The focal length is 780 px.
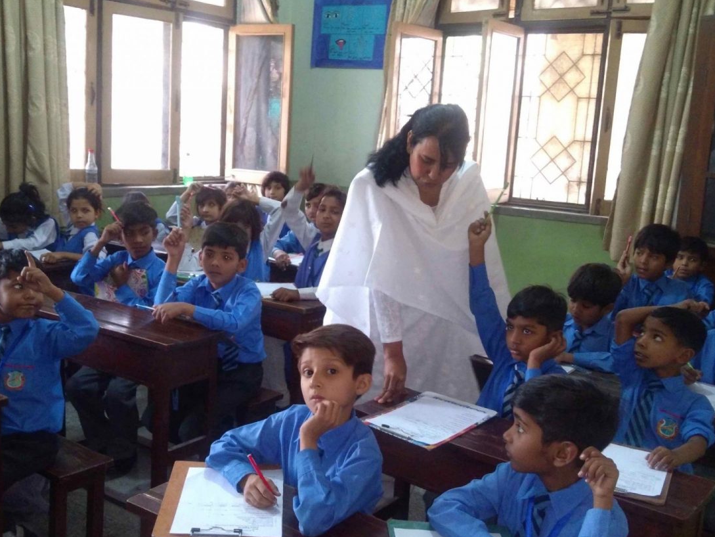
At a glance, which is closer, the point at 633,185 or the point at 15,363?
the point at 15,363

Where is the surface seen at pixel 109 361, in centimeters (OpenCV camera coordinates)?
(-80, 30, 250)

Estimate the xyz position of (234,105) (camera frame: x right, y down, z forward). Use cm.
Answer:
(-96, -127, 601)

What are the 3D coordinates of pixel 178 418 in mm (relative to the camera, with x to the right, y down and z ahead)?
(-639, 536, 2760)

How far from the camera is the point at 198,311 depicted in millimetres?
2485

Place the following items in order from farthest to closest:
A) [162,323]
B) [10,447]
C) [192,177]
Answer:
[192,177] > [162,323] > [10,447]

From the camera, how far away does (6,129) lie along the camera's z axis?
14.6 feet

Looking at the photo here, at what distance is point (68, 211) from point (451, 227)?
10.1 ft

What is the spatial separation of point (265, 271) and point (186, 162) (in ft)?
8.32

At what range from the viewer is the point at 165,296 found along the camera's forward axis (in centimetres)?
276

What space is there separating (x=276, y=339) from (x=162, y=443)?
2.82 ft

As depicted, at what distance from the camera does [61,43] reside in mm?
4577

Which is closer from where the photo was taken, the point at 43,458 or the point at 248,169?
the point at 43,458

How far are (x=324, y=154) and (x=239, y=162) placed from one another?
2.27 ft

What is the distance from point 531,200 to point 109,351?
350 cm

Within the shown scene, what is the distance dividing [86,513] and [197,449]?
43cm

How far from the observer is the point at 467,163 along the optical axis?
212 cm

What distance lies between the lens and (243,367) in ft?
9.03

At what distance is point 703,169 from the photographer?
394cm

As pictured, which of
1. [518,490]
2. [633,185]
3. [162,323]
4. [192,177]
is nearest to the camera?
[518,490]

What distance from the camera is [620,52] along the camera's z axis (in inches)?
189

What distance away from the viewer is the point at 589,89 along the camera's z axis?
502cm

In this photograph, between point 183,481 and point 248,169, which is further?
point 248,169
